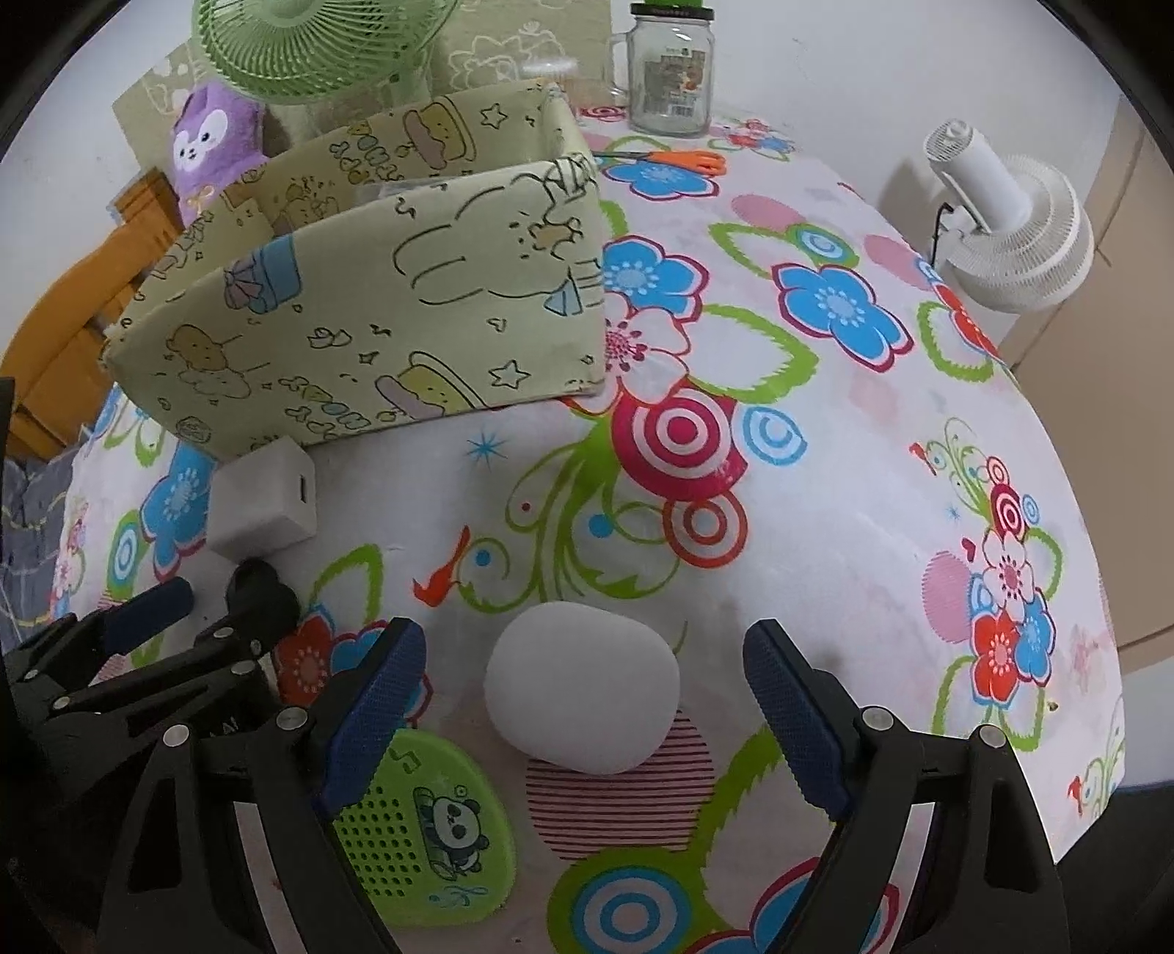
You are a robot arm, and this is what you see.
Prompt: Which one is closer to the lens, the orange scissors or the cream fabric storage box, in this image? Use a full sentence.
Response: Between the cream fabric storage box and the orange scissors, the nearer to the camera turns out to be the cream fabric storage box.

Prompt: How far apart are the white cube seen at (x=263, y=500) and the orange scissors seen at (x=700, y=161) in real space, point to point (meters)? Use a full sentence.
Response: The distance of the white cube seen at (x=263, y=500) from the orange scissors seen at (x=700, y=161) is about 0.373 m.

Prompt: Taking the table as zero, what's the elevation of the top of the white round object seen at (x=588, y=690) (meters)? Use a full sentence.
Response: The top of the white round object seen at (x=588, y=690) is 0.018 m above the table.

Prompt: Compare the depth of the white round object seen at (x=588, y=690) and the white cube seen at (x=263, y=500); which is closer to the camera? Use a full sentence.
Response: Of the white round object seen at (x=588, y=690) and the white cube seen at (x=263, y=500), the lower depth value goes to the white round object.

